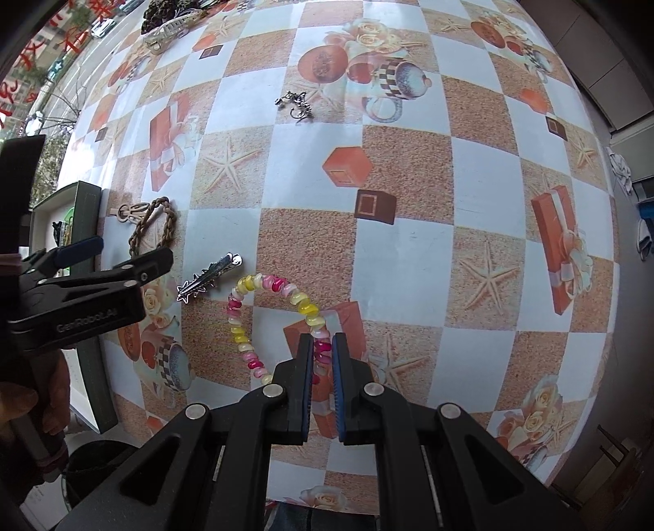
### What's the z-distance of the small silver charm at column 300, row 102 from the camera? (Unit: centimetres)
15

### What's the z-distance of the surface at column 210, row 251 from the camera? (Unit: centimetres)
17

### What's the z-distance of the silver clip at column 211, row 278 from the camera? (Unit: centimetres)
17

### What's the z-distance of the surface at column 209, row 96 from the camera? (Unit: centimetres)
17

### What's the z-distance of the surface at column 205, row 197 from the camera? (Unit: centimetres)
17

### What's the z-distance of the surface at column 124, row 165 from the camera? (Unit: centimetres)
19

